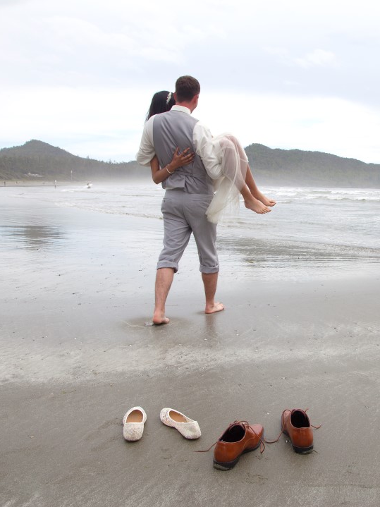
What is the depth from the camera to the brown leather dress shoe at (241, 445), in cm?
193.6
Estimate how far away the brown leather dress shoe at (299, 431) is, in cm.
199.7
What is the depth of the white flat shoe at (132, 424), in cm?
209.4
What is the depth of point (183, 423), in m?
2.117
